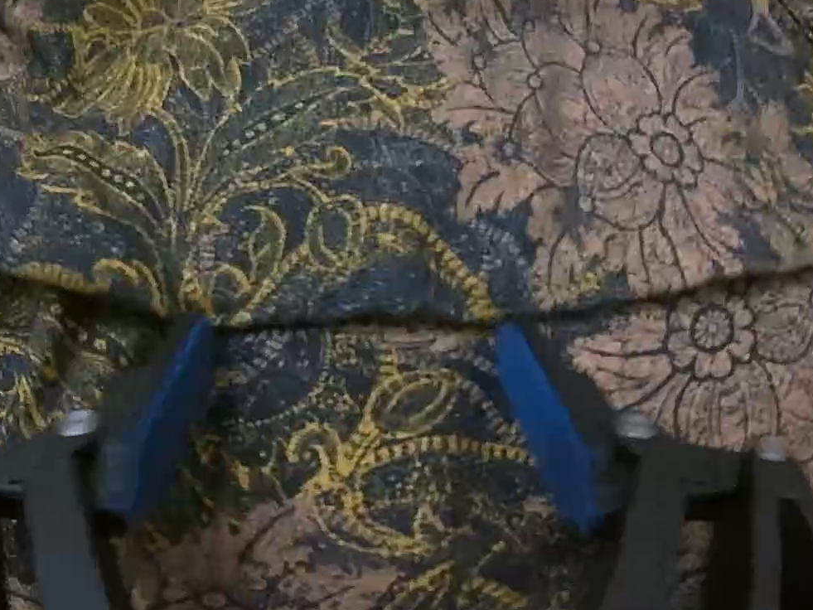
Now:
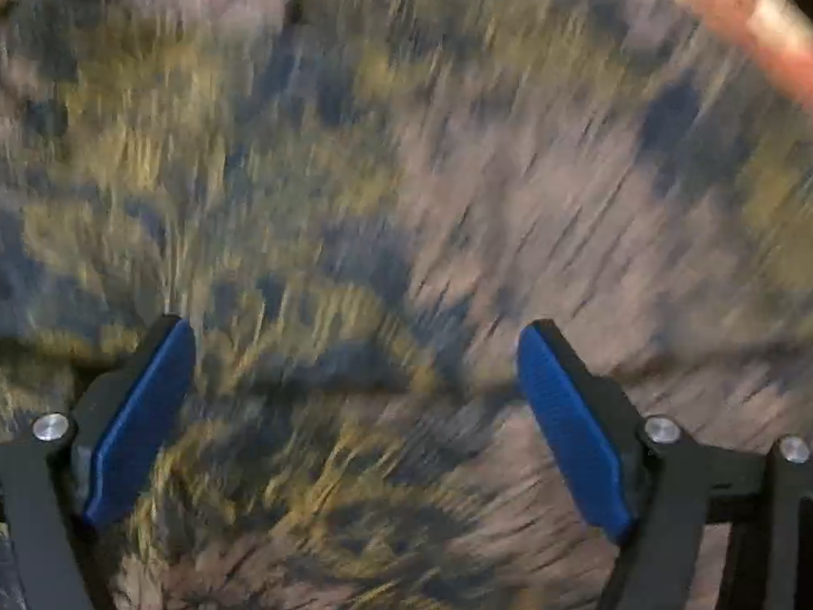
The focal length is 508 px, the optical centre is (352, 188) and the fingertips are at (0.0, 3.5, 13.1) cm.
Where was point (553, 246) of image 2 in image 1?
[614, 155]
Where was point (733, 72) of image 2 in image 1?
out of view
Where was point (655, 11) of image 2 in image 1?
out of view
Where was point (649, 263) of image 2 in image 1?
[721, 173]
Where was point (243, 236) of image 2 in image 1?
[260, 155]
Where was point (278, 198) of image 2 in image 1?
[299, 115]
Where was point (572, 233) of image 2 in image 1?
[633, 141]
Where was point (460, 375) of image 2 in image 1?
[520, 302]
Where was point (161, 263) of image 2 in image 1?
[168, 188]
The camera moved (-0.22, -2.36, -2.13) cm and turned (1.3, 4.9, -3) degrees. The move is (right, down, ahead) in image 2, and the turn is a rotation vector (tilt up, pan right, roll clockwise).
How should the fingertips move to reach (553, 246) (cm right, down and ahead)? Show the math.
Same point in image 1: (614, 155)
Lens distortion: too large to triangulate
Estimated depth ≈ 17.0 cm
Right of the camera ≈ 7.1 cm
Down from the camera ≈ 2.1 cm
Offset = (right, down, depth) − fingertips = (7.1, 2.1, 17.0) − (0.0, 3.5, 13.1) = (7.1, -1.4, 3.9) cm
Would closing now pinch that exact spot? no
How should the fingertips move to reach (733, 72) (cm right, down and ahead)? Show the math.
Same point in image 1: out of view, so can't triangulate
Estimated depth ≈ 22.3 cm
Right of the camera ≈ 21.6 cm
Down from the camera ≈ -6.6 cm
Offset = (right, down, depth) − fingertips = (21.6, -6.6, 22.3) − (0.0, 3.5, 13.1) = (21.6, -10.1, 9.2) cm
Would closing now pinch that exact spot? no
